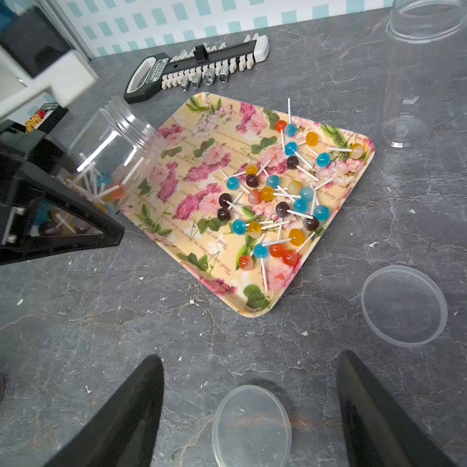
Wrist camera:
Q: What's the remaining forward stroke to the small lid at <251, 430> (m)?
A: 0.046 m from the fingertips.
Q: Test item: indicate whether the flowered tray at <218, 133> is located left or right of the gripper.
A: Going by the photo, left.
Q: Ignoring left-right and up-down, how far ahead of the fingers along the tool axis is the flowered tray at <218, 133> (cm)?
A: Around 32.1 cm to go.
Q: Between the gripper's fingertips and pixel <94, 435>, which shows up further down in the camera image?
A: In the camera image, pixel <94, 435> appears further down.
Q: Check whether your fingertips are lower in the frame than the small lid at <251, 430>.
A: No.
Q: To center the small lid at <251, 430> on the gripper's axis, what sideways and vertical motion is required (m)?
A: It's 0.002 m to the right and 0.122 m down.
